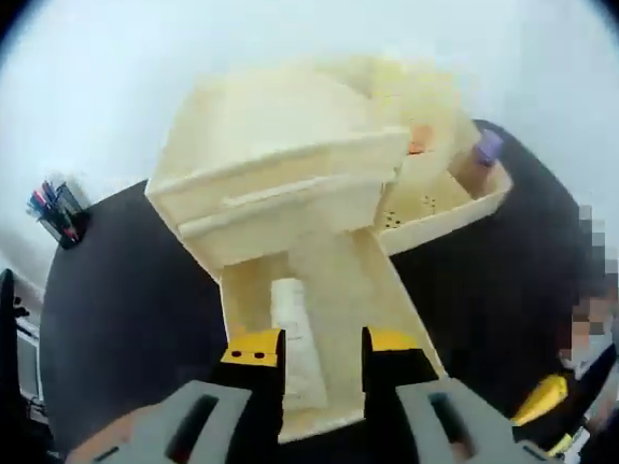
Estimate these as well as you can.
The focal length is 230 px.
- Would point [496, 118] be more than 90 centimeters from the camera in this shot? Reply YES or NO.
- NO
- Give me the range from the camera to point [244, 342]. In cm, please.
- Roughly 9.2 centimeters
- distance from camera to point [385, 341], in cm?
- Roughly 8.7 centimeters
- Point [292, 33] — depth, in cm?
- Roughly 21.1 centimeters
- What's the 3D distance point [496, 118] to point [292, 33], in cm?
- Roughly 60.2 centimeters
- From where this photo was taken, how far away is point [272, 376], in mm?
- Roughly 71 millimeters
